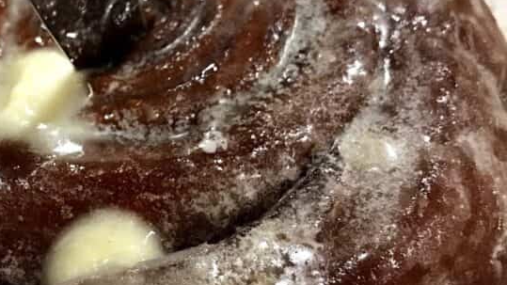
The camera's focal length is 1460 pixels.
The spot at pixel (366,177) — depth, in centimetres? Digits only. 35.7
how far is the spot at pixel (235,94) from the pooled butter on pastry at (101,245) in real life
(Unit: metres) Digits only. 0.056
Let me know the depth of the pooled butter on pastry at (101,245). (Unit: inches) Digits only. 14.3
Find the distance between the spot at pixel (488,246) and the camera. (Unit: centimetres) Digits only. 35.4
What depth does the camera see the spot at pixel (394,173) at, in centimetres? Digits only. 35.7
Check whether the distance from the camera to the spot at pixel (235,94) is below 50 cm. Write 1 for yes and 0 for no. 1
